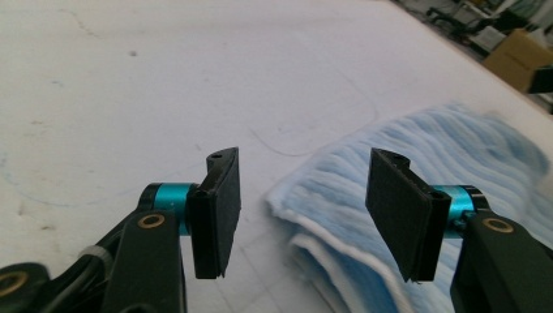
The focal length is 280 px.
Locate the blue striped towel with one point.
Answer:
(416,170)

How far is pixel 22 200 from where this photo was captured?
12.8 cm

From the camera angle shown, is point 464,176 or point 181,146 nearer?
point 181,146

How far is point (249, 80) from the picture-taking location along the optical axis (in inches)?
9.60

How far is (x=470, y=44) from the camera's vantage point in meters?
2.886

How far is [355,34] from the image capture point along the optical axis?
0.394 meters

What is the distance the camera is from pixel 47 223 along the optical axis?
125mm

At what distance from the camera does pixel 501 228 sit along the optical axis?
6.3 cm

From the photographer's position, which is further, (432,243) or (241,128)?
(241,128)

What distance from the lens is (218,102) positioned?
0.213m

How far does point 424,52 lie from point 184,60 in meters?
0.388

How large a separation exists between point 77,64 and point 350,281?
8.68 inches

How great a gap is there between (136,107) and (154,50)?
0.230ft

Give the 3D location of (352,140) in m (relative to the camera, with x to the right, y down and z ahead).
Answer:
(0.063, -0.012, 0.231)

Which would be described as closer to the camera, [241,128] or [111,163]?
[111,163]

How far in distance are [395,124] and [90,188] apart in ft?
0.807

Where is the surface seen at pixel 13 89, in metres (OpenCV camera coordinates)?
(-0.153, -0.039, 0.163)

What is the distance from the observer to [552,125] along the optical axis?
0.422 m
